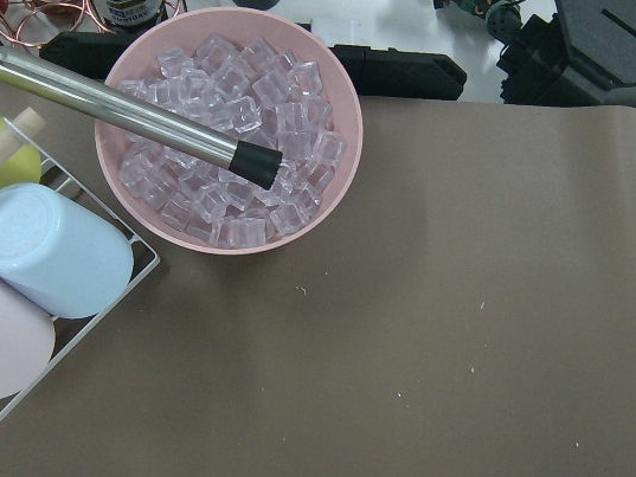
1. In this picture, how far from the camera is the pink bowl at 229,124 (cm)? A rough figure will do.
45cm
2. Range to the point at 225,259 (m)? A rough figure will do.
0.49m
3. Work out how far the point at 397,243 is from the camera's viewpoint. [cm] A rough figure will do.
50cm
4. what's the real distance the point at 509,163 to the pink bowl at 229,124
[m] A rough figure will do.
0.27m
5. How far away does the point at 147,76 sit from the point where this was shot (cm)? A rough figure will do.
45cm
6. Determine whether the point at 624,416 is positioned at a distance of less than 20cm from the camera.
nope
